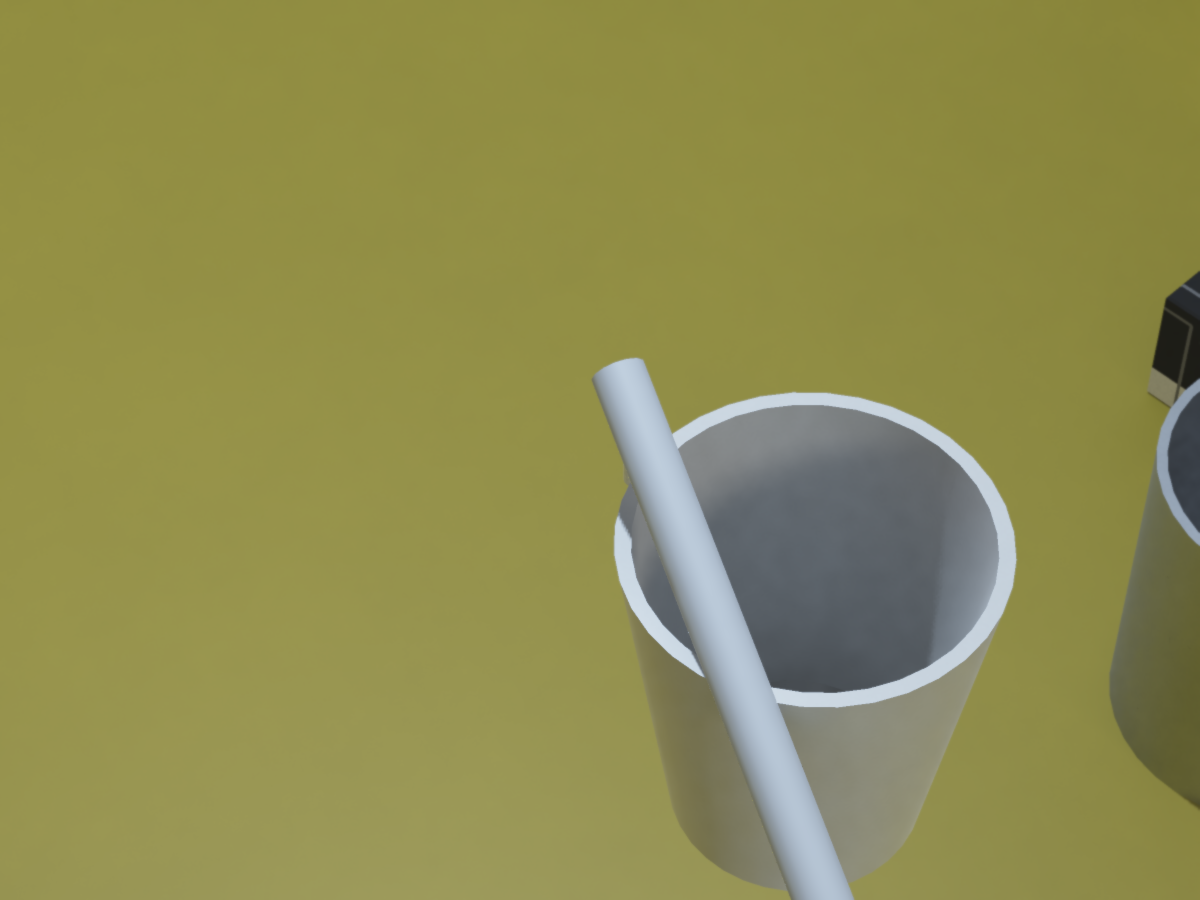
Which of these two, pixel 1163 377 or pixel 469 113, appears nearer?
pixel 1163 377

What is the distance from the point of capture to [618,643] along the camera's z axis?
36.23 inches

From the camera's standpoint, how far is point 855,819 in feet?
1.802

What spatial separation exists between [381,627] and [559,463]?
0.086 meters

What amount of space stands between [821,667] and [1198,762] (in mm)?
303

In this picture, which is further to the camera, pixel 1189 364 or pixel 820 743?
pixel 1189 364

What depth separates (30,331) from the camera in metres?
1.006

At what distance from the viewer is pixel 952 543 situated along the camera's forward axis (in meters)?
0.553

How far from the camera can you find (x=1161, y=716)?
86.8 cm

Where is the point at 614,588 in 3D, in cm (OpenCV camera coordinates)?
(0.5, 4.3, 93.4)

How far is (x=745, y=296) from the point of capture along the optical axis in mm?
1015

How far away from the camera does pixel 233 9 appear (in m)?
1.111

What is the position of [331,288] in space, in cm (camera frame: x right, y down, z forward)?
(-9.2, -5.5, 101.8)

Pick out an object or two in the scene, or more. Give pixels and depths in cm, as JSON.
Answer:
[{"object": "cup", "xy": [826, 606], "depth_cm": 58.6}]

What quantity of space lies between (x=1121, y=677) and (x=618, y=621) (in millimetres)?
155

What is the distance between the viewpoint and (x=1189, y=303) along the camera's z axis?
3.110 ft

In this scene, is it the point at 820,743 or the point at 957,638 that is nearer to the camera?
the point at 820,743

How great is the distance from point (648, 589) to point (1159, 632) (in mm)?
335
